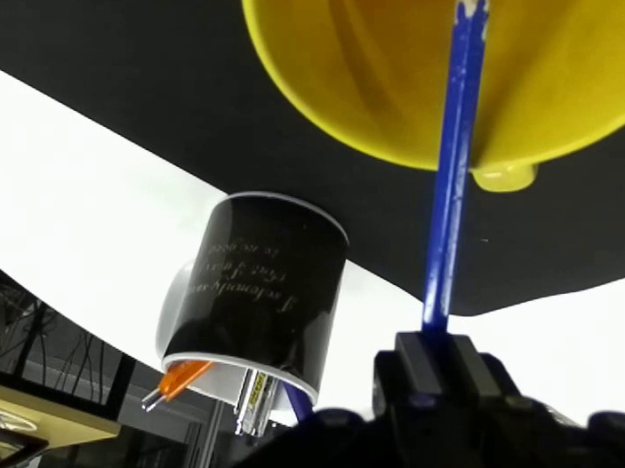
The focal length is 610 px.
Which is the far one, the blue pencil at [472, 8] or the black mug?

The black mug.

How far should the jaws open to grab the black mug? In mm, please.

81 mm.

